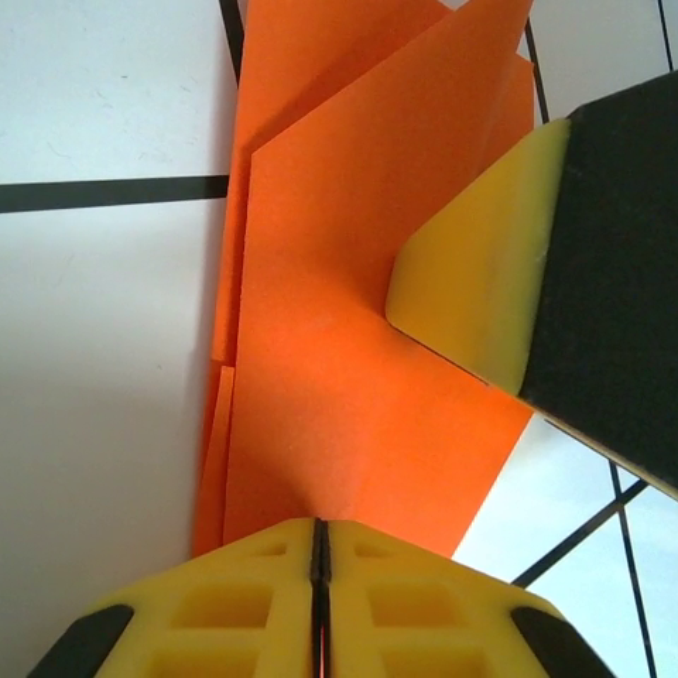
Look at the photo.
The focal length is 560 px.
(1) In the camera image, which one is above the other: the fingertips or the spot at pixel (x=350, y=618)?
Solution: the fingertips
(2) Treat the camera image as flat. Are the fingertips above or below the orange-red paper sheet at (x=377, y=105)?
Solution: below
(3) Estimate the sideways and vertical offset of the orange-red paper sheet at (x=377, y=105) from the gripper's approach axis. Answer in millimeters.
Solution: right: 12 millimeters, up: 65 millimeters
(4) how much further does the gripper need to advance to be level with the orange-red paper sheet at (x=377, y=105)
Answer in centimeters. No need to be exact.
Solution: approximately 6 centimeters
